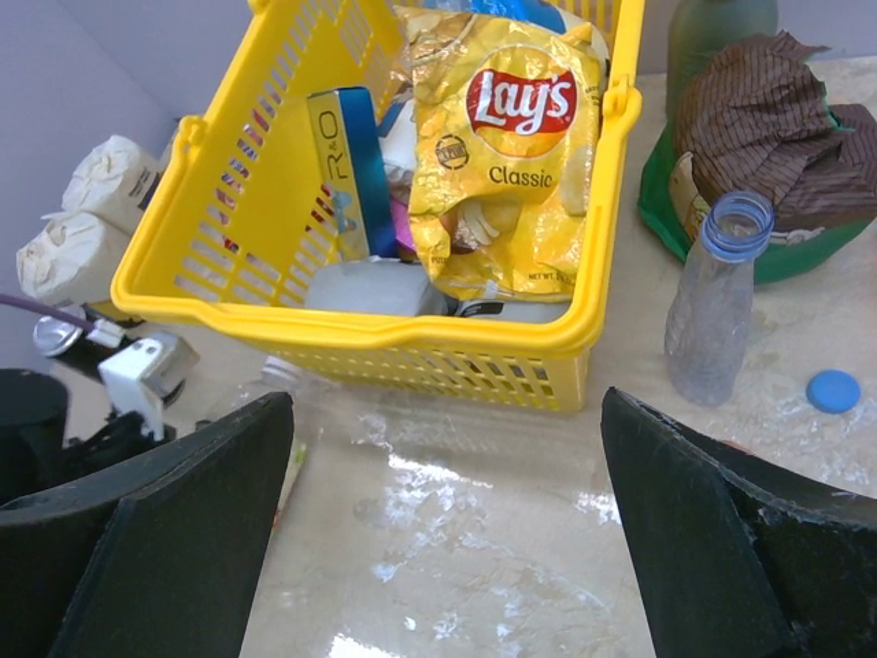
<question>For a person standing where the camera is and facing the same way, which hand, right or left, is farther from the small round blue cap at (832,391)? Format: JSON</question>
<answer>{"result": "left"}</answer>
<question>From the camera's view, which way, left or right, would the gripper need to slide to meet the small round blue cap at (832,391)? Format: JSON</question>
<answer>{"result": "right"}</answer>
